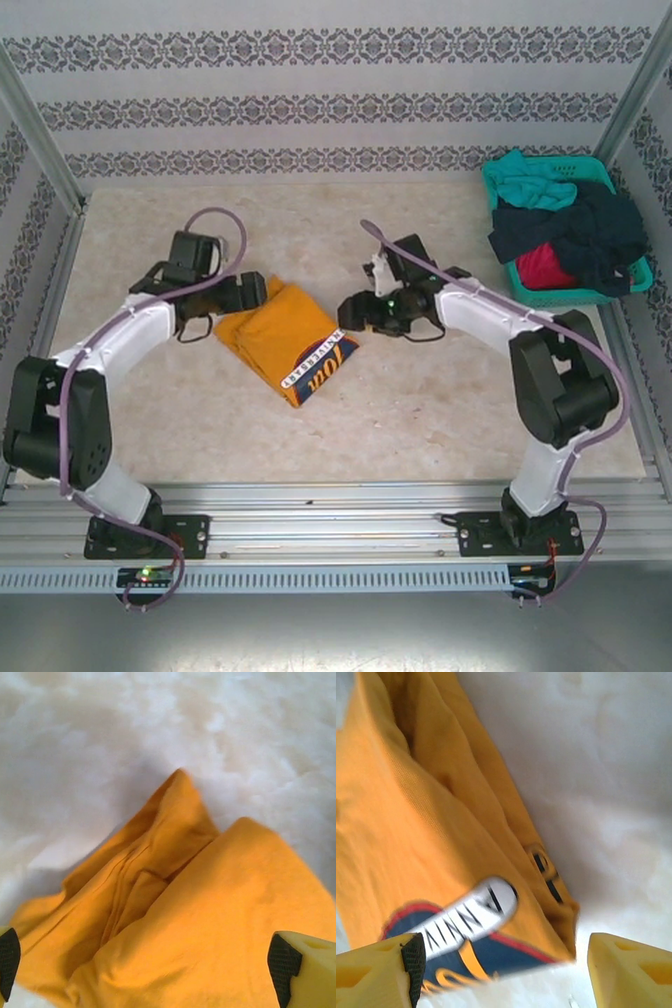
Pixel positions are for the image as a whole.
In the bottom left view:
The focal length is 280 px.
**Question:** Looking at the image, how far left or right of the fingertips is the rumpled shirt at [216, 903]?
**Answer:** Roughly 4.4 centimeters right for the rumpled shirt at [216, 903].

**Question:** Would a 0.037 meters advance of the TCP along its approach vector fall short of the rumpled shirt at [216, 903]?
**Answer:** yep

